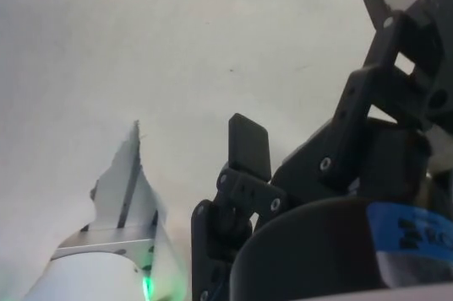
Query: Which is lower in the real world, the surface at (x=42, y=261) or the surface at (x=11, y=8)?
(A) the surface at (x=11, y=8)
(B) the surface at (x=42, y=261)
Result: A
